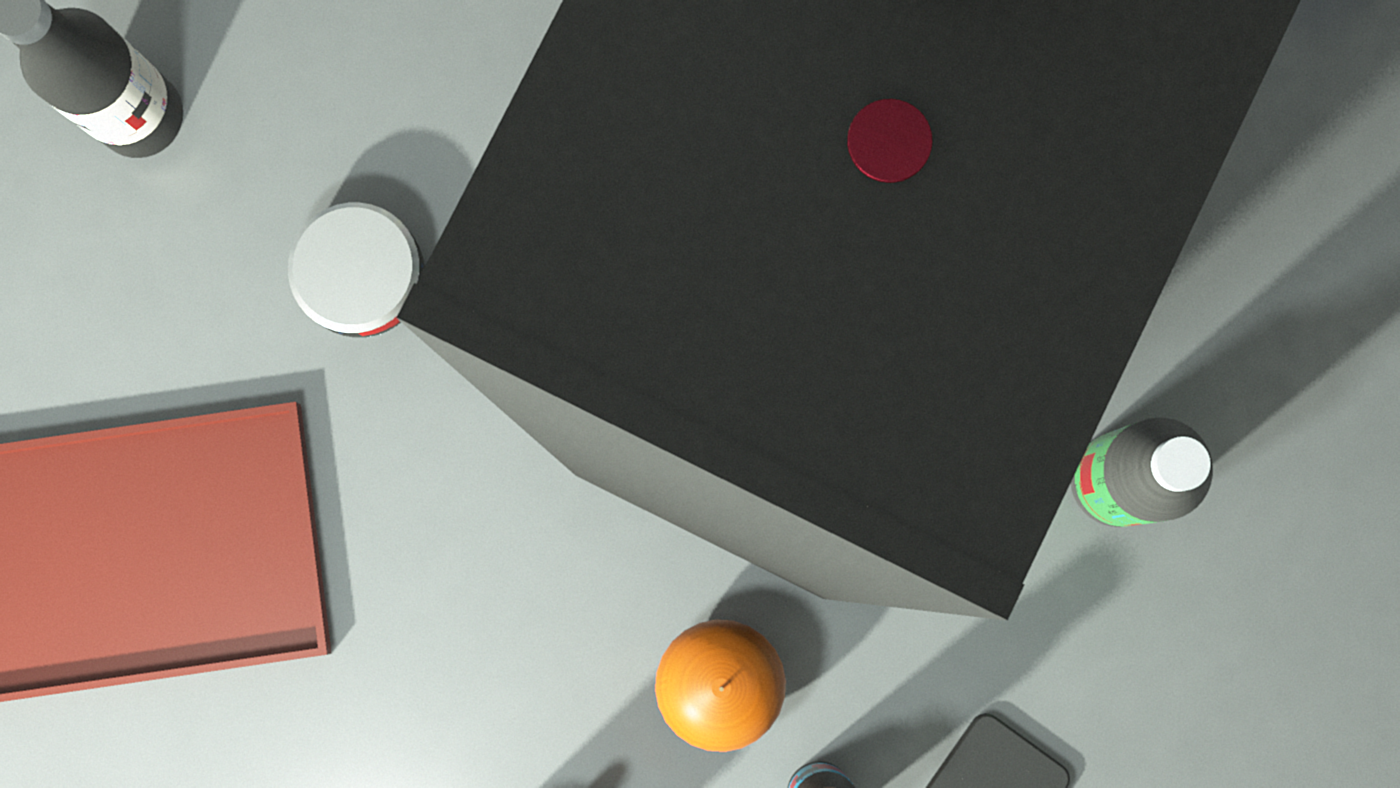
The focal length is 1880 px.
the depth at the coin at <889, 140> in metres?
0.51

Which one is closer up, point <203, 512> or point <743, 104>?
point <743, 104>

Taking depth into account, what's the distance between the coin at <889, 140> and the bottle at <1143, 474> in metres?
0.63

Which of the two, point <724, 237> or the bottle at <1143, 474>, is further from the camera?
bottle at <1143, 474>

